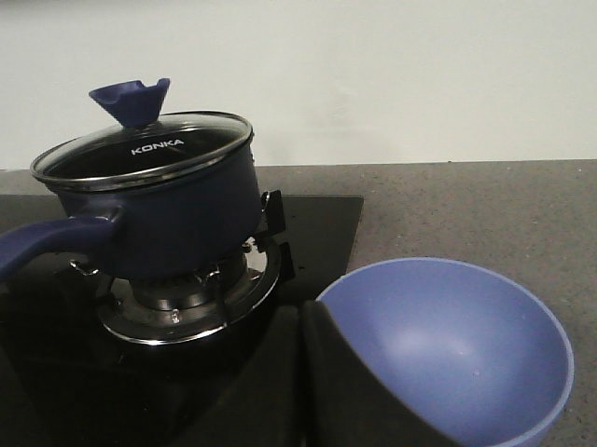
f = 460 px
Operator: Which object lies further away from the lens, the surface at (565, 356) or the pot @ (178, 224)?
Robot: The pot @ (178, 224)
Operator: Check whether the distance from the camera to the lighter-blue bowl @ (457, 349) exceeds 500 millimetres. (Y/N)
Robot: N
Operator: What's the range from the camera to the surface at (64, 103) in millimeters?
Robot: Around 687 millimetres
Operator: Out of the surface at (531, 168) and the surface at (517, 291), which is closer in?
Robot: The surface at (517, 291)
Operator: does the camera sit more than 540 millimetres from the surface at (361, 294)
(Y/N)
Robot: N
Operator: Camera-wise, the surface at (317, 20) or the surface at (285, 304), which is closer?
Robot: The surface at (285, 304)
